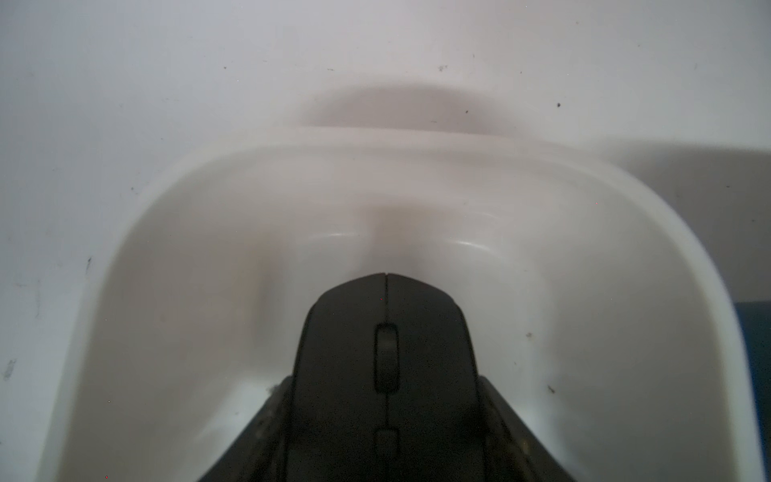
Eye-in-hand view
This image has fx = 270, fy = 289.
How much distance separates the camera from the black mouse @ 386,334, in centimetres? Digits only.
8.0

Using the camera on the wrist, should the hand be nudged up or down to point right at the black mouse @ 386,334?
up

